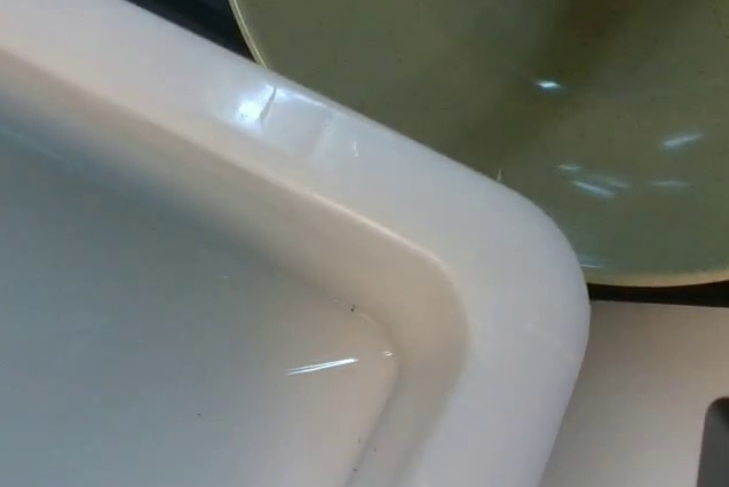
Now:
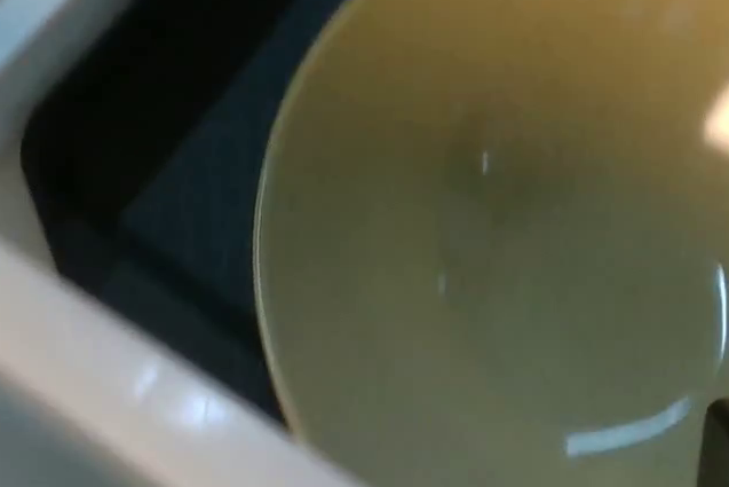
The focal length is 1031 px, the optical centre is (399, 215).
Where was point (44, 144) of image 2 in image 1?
out of view
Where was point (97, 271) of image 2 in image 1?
out of view
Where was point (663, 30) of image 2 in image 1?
out of view
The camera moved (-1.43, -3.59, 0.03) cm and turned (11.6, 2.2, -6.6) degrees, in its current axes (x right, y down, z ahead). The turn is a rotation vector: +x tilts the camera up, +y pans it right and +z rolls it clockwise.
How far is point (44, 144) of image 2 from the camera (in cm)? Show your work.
Match in image 1: out of view, so can't triangulate
Estimated depth ≈ 38.7 cm
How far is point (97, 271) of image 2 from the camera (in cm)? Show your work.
Match in image 1: out of view, so can't triangulate
Estimated depth ≈ 37.1 cm
